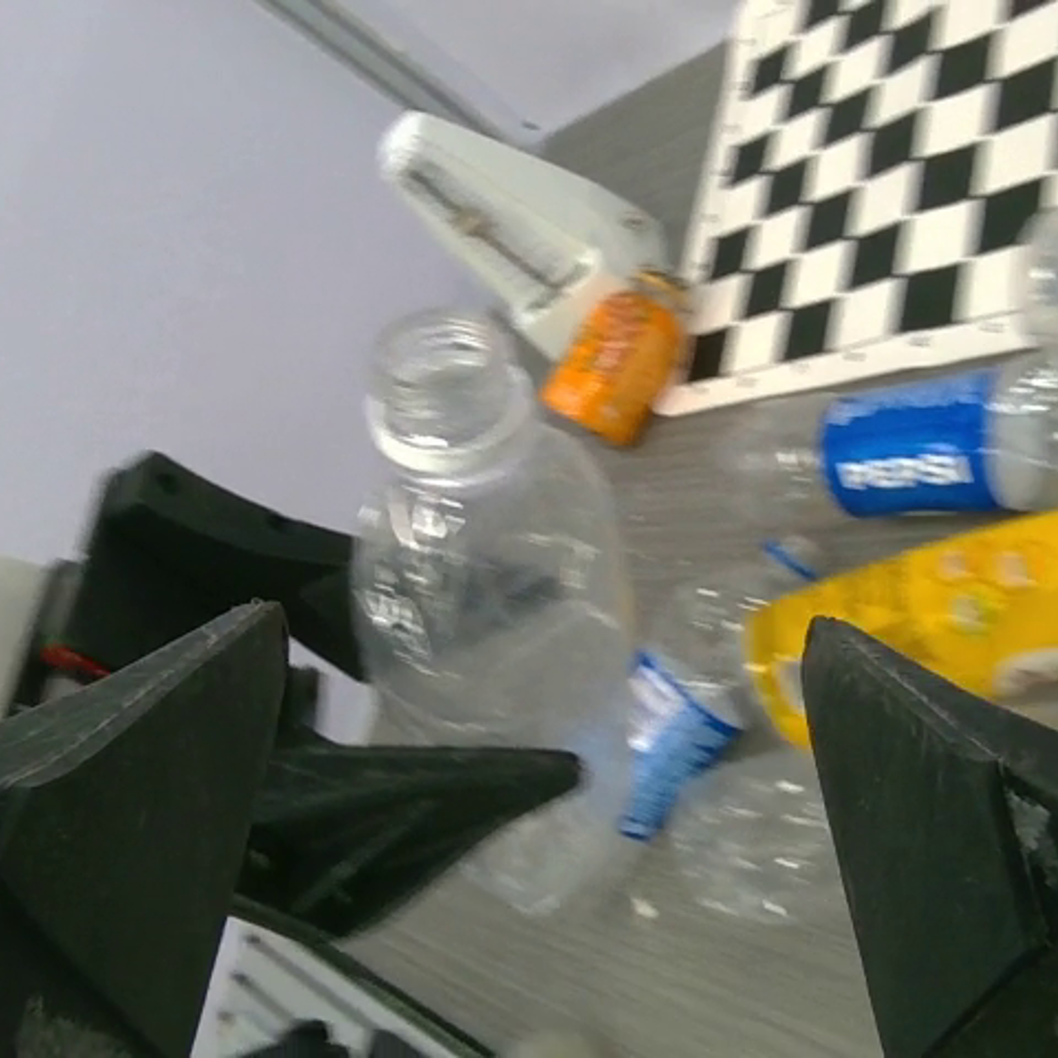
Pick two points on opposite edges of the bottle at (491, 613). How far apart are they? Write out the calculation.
Actual size: about 6.1 cm
Endpoints: (357, 619), (628, 607)
Size in the image = sqrt((628 - 357)^2 + (619 - 607)^2) = 271 px
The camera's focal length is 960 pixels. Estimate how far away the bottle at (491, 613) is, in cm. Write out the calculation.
Depth = focal length * actual size / size in the image = 960 * 6.1 / 271 = 21.6 cm
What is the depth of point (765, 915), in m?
0.39
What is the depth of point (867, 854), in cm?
11.8
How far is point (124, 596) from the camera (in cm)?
24.3
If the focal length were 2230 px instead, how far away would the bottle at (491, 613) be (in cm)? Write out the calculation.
Depth = focal length * actual size / size in the image = 2230 * 6.1 / 271 = 50.2 cm
